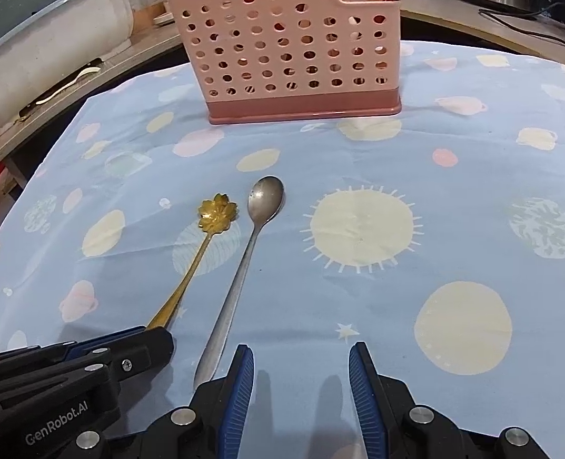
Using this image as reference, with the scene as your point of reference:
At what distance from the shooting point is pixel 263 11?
0.214m

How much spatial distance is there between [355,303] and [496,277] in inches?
3.15

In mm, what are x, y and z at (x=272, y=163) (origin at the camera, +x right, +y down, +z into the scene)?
(-8, -50, 246)

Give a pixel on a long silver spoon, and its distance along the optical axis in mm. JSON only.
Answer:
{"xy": [241, 267], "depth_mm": 189}

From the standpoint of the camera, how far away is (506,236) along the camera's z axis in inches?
6.35

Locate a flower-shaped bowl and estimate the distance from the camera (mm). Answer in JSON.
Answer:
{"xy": [215, 220], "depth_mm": 214}

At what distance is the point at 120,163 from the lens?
0.303 meters

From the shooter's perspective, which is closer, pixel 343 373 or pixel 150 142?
pixel 343 373

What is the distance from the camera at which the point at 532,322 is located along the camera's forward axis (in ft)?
0.409

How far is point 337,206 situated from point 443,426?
0.505 feet

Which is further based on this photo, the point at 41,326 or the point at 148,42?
the point at 148,42

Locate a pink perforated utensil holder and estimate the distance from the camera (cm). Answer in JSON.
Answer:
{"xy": [294, 47], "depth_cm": 23.6}

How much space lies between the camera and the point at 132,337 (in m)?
0.139

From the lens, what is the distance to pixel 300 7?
21.0 centimetres

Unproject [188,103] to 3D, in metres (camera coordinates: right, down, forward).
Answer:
(-0.110, -0.150, 0.353)

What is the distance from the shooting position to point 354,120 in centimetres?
26.4

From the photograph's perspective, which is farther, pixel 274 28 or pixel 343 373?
pixel 274 28

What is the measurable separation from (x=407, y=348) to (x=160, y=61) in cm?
58.2

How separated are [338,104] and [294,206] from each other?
0.396ft

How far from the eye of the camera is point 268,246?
0.639 ft
